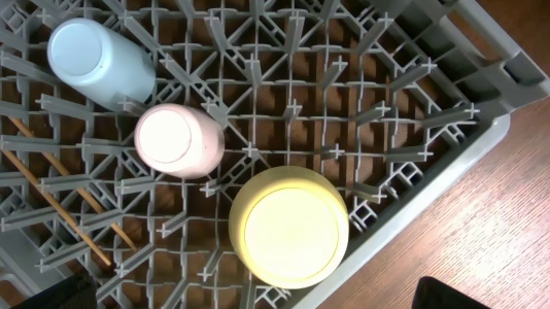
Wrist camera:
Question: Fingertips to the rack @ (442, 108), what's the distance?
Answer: 363 mm

